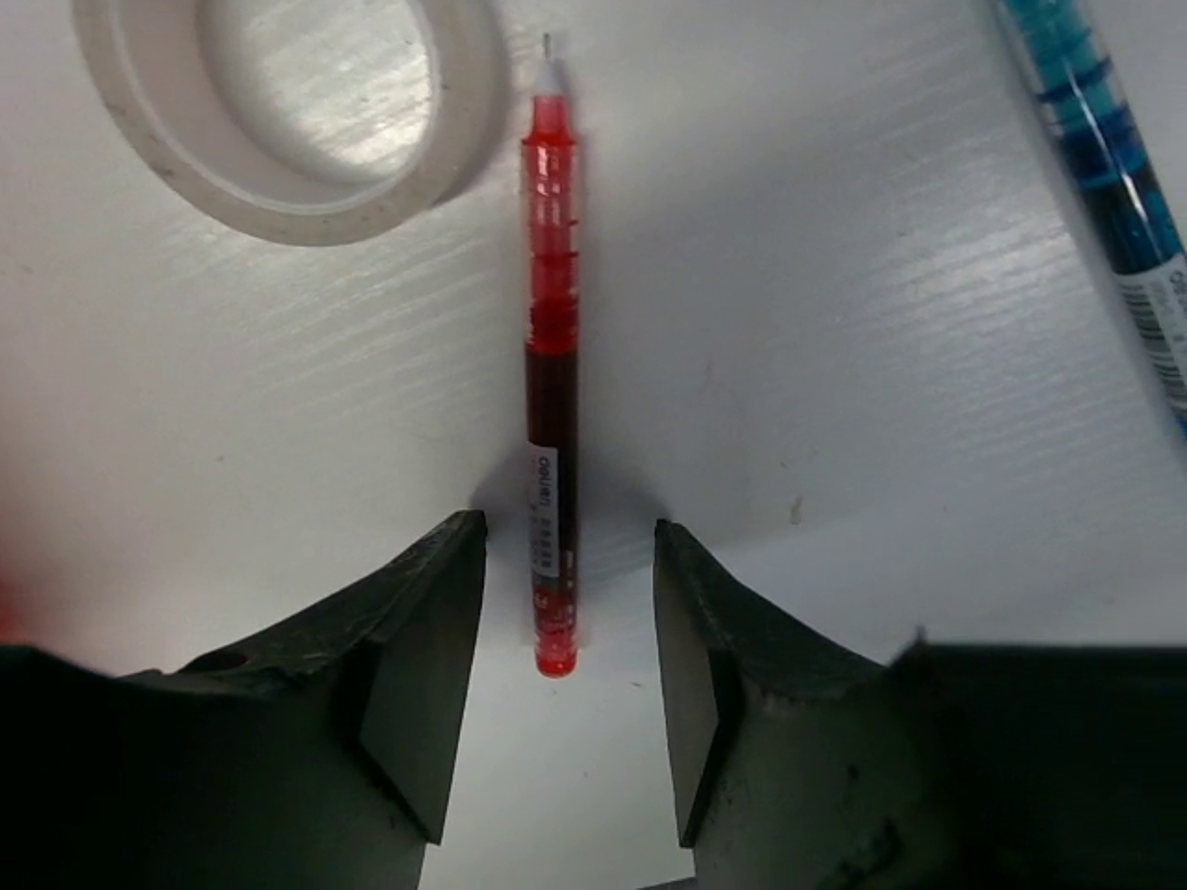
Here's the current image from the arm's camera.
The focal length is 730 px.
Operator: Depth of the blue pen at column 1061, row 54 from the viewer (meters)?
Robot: ~0.102 m.
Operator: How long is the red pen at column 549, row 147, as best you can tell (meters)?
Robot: ~0.125 m.
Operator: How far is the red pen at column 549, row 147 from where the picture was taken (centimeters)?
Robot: ~11.1 cm.
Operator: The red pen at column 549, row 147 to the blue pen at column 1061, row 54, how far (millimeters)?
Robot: ~74 mm.
